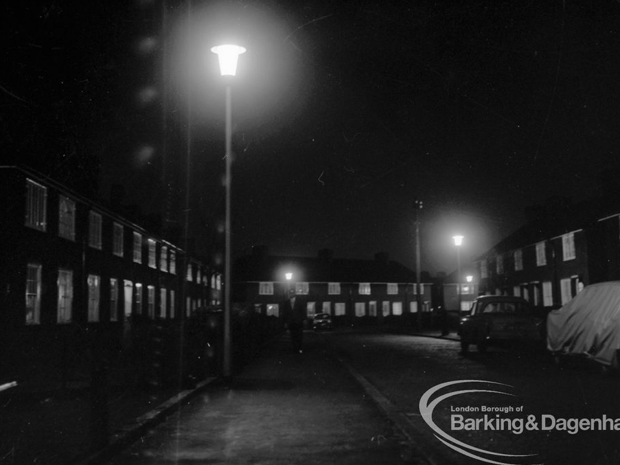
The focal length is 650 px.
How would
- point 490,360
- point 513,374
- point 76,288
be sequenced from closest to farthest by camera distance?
point 513,374 → point 490,360 → point 76,288

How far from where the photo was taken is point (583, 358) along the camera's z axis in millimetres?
13421

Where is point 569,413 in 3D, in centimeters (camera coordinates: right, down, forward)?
(333, 233, 833)

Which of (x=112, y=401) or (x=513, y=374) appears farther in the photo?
(x=513, y=374)

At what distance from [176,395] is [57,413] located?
1.77 metres

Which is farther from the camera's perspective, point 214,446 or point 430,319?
point 430,319

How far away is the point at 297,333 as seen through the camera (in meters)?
22.1

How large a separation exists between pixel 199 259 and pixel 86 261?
27.9 metres

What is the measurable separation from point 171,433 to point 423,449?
9.52 feet

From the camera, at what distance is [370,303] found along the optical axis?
7911 centimetres

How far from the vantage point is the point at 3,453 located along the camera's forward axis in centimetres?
600

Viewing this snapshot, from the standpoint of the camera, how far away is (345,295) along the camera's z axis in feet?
258

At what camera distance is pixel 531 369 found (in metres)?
14.6

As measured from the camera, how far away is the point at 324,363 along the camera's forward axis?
17720 mm

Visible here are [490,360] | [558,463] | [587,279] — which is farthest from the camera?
[587,279]

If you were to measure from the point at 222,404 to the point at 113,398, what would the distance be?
1808 millimetres

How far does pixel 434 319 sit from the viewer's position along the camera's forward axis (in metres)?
48.7

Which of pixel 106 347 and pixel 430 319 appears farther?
pixel 430 319

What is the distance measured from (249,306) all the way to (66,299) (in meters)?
6.36

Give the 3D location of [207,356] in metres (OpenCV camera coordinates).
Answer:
(-2.11, 2.54, 13.21)

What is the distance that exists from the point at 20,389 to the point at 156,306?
25.7 m

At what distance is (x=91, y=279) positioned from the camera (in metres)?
25.5

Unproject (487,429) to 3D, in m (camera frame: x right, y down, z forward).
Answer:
(2.02, 2.25, 7.40)
